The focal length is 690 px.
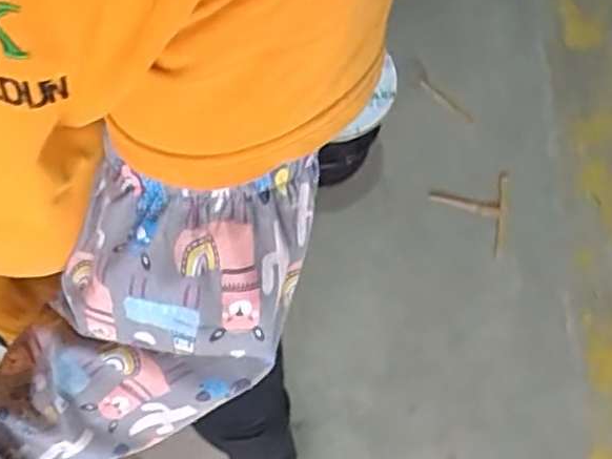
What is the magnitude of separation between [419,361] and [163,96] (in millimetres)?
1143

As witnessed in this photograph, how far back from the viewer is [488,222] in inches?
56.31

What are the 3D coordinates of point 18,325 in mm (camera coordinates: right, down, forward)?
(-205, 68, 463)

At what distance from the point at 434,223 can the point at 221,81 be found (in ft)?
3.993

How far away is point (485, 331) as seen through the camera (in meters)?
1.340

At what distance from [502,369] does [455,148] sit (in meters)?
0.459

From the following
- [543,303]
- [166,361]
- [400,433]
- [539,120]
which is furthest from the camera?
[539,120]

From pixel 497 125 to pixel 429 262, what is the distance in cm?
34.9

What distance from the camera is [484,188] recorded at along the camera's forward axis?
1.460m

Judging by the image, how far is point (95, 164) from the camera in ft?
0.916

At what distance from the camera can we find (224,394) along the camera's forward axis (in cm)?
32.3

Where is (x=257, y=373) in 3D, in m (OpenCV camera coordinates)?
(-0.023, 0.067, 0.314)

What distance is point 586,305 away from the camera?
4.595 feet

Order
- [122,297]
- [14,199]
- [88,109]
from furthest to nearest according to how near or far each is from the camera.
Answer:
[122,297], [14,199], [88,109]

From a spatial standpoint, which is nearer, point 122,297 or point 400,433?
point 122,297

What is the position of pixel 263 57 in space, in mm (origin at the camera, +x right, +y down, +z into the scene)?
(-14, -53, 221)

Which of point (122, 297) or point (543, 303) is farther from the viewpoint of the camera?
point (543, 303)

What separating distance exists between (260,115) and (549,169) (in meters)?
1.366

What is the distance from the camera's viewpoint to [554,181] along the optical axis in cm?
149.9

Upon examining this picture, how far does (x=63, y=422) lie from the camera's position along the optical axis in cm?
32.5

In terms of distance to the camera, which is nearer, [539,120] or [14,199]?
[14,199]

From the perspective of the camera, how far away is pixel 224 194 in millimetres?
269

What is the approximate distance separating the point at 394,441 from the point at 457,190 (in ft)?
1.711
